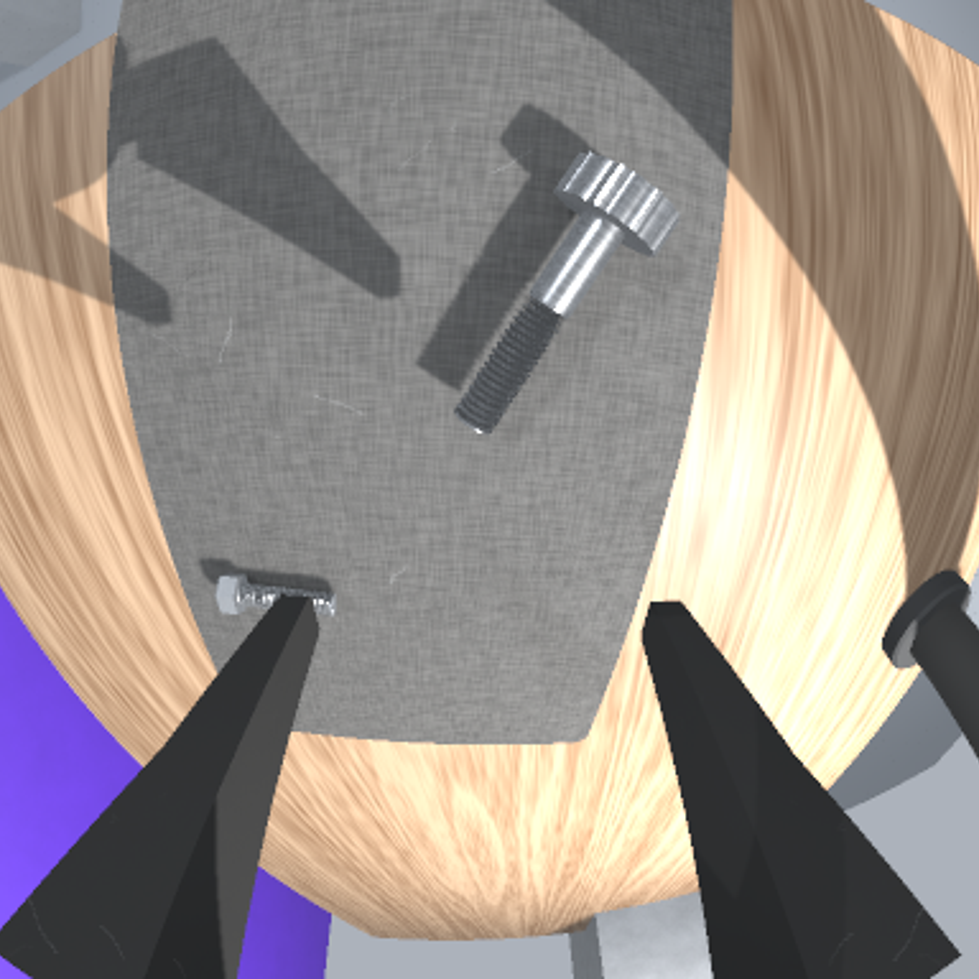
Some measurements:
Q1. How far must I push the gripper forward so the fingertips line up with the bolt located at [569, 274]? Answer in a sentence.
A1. The bolt located at [569, 274] lies ahead of the gripper tips, along the gripper axis, by 3in.

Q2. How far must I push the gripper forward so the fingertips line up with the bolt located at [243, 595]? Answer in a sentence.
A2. The bolt located at [243, 595] lies ahead of the gripper tips, along the gripper axis, by 3in.

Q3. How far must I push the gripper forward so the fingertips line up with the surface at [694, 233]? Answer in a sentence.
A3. The surface at [694, 233] lies ahead of the gripper tips, along the gripper axis, by 4in.

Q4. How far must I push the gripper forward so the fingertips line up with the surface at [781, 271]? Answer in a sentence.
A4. The surface at [781, 271] lies ahead of the gripper tips, along the gripper axis, by 4in.

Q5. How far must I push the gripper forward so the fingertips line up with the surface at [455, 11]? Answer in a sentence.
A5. The surface at [455, 11] lies ahead of the gripper tips, along the gripper axis, by 4in.

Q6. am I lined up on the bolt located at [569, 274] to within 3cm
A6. No.

